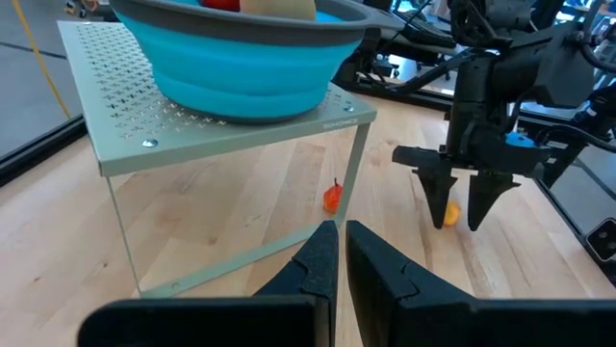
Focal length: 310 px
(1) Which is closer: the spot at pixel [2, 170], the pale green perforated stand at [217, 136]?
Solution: the pale green perforated stand at [217, 136]
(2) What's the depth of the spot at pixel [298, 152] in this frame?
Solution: 50.2 centimetres
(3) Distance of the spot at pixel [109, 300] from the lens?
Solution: 26.4 centimetres
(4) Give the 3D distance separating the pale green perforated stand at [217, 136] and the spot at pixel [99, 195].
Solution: 23.7 centimetres
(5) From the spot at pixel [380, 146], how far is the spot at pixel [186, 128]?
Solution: 40.1 centimetres
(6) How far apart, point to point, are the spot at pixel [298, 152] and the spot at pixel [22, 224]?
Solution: 34.4 centimetres
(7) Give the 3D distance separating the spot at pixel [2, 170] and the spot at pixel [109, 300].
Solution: 23.1 centimetres
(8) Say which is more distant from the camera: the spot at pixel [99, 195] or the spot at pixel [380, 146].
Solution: the spot at pixel [380, 146]
